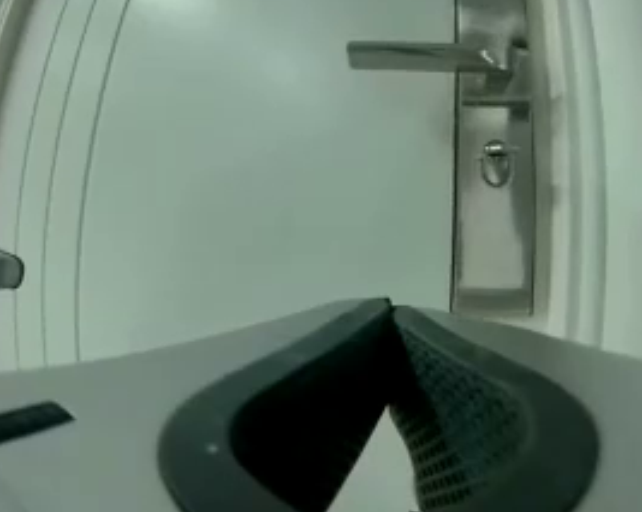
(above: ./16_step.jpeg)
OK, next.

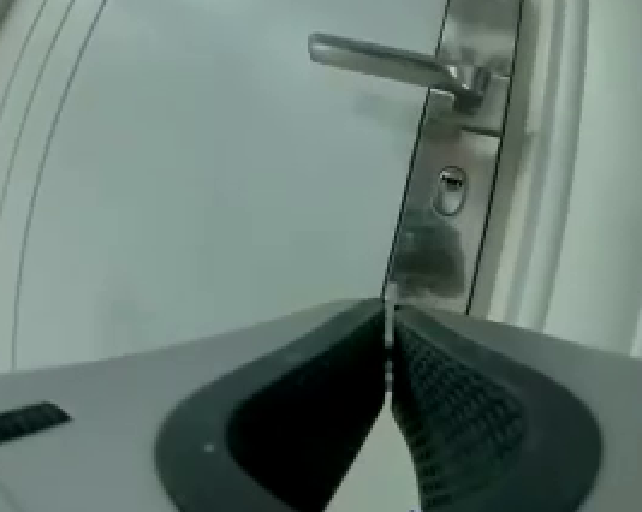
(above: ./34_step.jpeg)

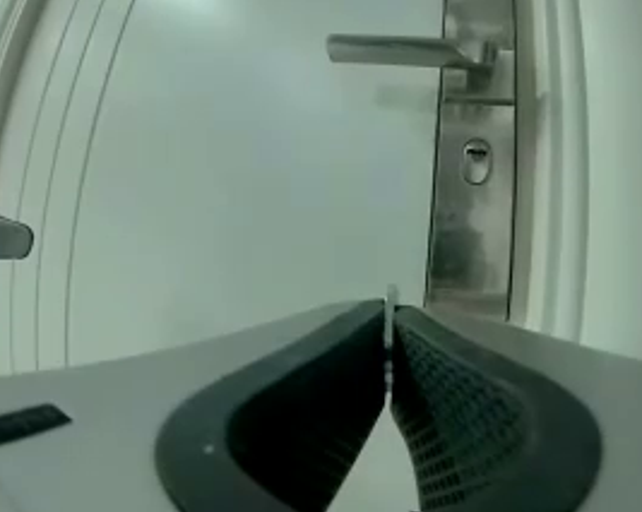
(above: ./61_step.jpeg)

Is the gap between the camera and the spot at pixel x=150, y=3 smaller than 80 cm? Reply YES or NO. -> YES
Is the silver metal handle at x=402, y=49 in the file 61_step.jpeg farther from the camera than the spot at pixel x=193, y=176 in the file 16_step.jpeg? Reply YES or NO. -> NO
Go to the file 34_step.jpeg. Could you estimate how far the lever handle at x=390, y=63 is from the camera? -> 21.7 cm
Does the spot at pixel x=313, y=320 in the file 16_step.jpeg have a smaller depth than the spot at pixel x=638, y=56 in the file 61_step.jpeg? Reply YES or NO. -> YES
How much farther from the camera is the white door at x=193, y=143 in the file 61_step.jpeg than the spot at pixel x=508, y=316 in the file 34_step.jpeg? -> 13.4 cm
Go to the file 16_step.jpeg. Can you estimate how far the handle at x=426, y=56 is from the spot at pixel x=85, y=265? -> 46.3 cm
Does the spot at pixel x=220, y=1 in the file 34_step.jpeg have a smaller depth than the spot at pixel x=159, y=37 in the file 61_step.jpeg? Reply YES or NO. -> YES
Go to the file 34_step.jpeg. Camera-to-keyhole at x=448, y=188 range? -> 27.1 cm
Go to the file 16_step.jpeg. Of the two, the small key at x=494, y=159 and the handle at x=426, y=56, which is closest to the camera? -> The handle
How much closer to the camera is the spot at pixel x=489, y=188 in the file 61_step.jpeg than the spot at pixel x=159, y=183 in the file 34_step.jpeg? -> 8.5 cm
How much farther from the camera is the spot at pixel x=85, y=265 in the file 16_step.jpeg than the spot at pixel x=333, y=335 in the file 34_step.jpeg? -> 35.4 cm
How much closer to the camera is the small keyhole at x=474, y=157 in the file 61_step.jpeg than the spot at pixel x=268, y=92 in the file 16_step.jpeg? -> 7.3 cm
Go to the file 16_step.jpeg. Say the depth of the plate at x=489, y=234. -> 29.1 cm
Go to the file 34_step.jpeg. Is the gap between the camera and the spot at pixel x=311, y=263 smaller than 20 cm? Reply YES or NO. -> NO
